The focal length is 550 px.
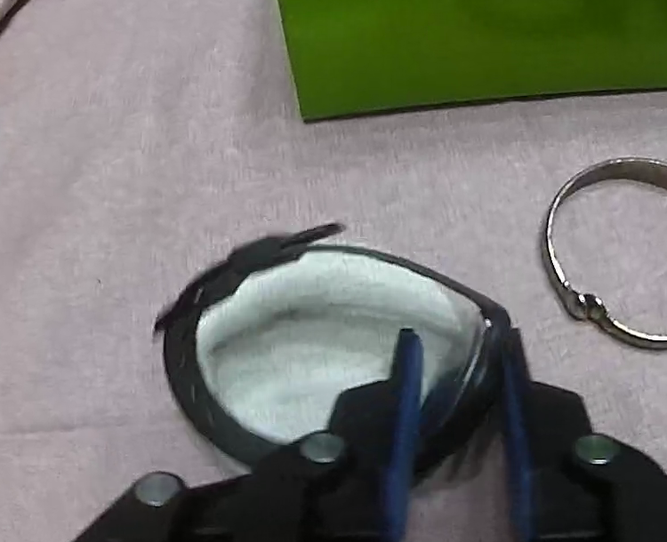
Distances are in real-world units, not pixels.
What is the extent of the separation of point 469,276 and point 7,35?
0.255m

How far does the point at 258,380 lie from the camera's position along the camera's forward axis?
13.5cm

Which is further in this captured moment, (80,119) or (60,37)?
(60,37)

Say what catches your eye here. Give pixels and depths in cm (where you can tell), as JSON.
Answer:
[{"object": "black wristwatch", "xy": [244, 282], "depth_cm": 14.1}, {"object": "silver bangle", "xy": [644, 256]}]

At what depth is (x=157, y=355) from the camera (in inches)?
5.59

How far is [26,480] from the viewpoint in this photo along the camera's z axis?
0.423 ft

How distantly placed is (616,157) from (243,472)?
0.465ft

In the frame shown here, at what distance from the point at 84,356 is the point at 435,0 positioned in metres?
0.138

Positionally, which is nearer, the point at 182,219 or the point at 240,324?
the point at 240,324

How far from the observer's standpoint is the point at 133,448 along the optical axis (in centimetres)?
13.1

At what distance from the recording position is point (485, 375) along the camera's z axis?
0.391 feet

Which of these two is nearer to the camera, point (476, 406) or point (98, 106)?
point (476, 406)

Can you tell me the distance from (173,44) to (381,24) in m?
0.104

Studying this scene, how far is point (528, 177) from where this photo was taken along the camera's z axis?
15.3 centimetres

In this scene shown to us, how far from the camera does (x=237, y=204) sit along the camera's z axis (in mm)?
161

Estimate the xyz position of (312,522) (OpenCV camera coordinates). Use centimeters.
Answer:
(-0.4, 3.6, 7.2)

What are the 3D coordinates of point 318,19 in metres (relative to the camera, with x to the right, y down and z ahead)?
(-0.006, -0.066, 0.135)

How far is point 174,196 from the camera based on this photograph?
16.6 cm
